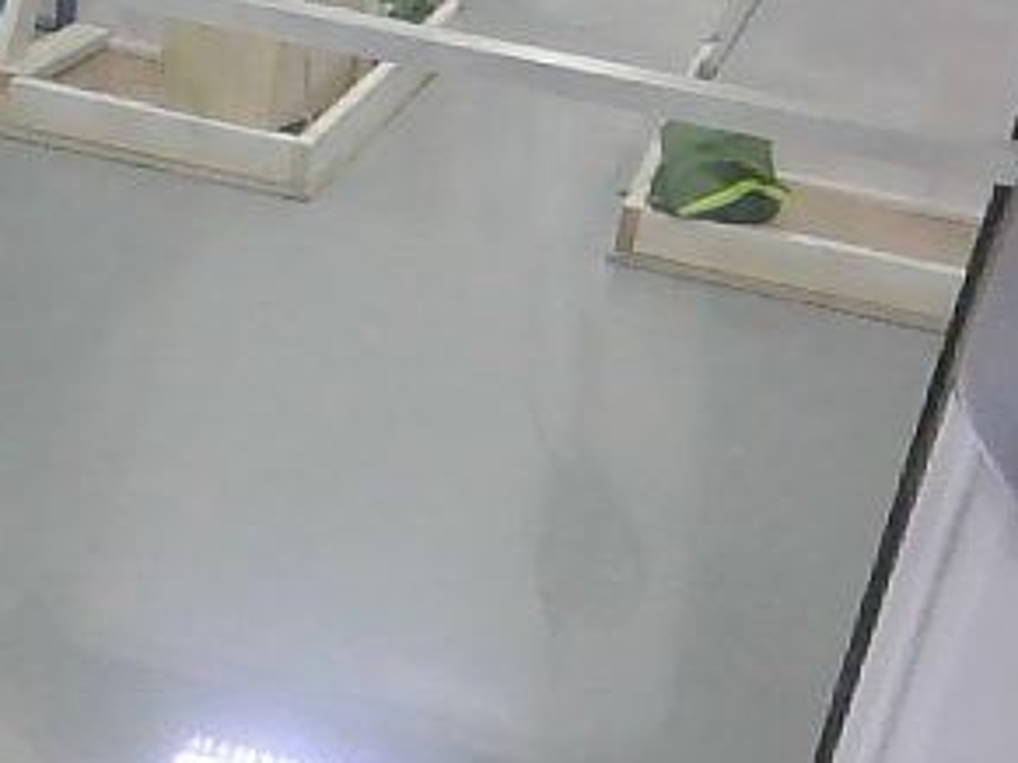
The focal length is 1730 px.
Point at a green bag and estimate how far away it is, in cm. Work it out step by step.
Location: (715, 176)
Edges: (658, 164), (788, 190)
Size in pixels = √((788 − 658)² + (190 − 164)²) = 133 px
Real size ≈ 3.7 cm
Distance = focal length × real size ÷ size in pixels = 1730 × 3.7 ÷ 133 = 48.1 cm
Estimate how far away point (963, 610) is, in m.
0.522
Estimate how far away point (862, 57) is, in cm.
47.1
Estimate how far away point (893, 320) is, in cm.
50.7
